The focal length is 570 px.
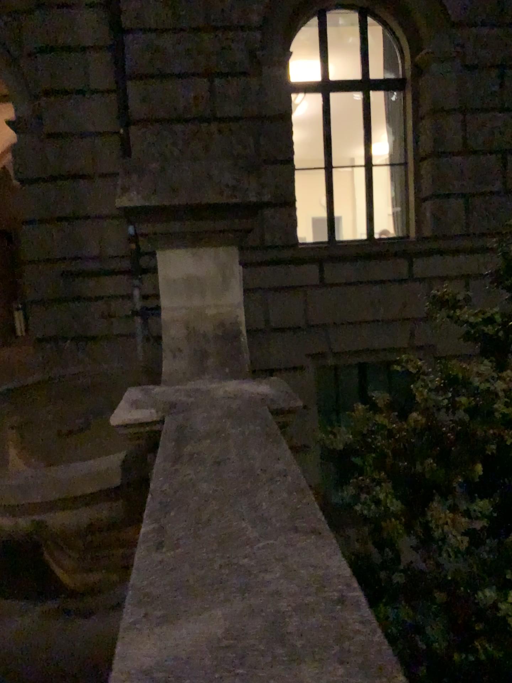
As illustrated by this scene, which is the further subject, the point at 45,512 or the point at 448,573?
the point at 45,512

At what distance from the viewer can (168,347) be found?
2709mm

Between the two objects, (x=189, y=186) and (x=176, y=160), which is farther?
(x=176, y=160)

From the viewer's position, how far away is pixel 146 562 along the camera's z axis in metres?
0.94

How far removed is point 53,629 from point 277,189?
2230 mm

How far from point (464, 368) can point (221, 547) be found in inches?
51.9

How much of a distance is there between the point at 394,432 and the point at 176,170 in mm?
1672

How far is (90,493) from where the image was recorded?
2246 mm

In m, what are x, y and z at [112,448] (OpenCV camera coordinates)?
(-0.59, 0.47, 2.35)

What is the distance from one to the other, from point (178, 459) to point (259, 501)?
369 millimetres

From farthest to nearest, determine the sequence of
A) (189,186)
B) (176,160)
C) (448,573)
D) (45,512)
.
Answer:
(176,160) > (189,186) > (45,512) > (448,573)

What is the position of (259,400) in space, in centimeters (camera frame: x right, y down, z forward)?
(1, 22, 191)

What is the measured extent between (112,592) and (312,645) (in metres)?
2.33

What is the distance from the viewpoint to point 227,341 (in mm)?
2719

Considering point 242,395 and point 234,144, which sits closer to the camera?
point 242,395

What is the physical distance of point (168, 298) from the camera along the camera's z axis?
2812mm

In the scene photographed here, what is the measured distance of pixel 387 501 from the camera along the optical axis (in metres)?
1.97

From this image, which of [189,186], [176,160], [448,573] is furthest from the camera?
[176,160]

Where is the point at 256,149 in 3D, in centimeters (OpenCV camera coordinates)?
(1, -94, 292)

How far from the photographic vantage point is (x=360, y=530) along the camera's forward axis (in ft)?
8.45

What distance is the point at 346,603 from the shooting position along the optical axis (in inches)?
31.3

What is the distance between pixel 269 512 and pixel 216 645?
14.6 inches

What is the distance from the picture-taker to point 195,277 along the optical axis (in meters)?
2.83
